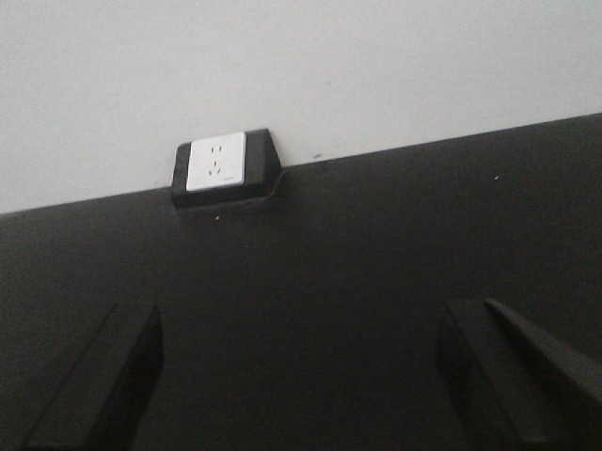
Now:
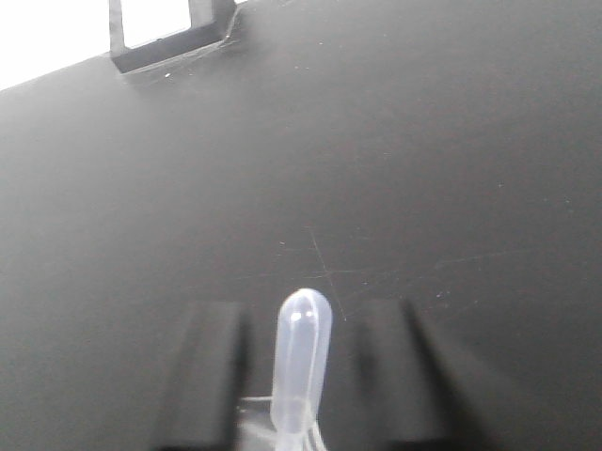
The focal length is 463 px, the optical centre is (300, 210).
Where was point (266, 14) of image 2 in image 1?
[306, 179]
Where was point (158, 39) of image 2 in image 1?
[214, 188]
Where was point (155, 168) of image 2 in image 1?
[202, 301]
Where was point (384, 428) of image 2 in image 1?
on the gripper
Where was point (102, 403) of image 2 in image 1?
out of view
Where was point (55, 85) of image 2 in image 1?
[115, 210]
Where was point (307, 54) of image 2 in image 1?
[339, 221]
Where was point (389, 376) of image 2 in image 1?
on the gripper
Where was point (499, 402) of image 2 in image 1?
on the gripper
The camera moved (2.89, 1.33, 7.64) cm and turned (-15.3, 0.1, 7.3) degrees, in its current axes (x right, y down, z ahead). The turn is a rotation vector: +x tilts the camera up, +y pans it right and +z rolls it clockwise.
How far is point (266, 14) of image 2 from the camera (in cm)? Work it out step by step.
Match in image 1: (306, 179)
Lens distortion: small
With the camera's turn undone = (306, 179) rotated by (15.3, -0.1, -7.3) degrees = (293, 49)
Shift in y = 49 - 14 = 35 px
Pixels from centre = 49 - 210 = -161 px
Depth = (focal length * move down - pixels from centre * move ahead) / shift = (463 * 1.33 - (-161) * 7.64) / 35 = (615.79 - (-1230.04)) / 35 = 1845.83 / 35 = 52.7 cm
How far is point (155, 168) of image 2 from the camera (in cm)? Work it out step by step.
Match in image 1: (202, 301)
Lens distortion: small
With the camera's turn undone = (202, 301) rotated by (15.3, -0.1, -7.3) degrees = (207, 188)
Shift in x = 207 - 155 = 52 px
Pixels from centre = 207 - 300 = -93 px
Depth = (focal length * move right - pixels from centre * move ahead) / shift = (463 * 2.89 - (-93) * 7.64) / 52 = (1338.07 - (-710.52)) / 52 = 2048.59 / 52 = 39.4 cm
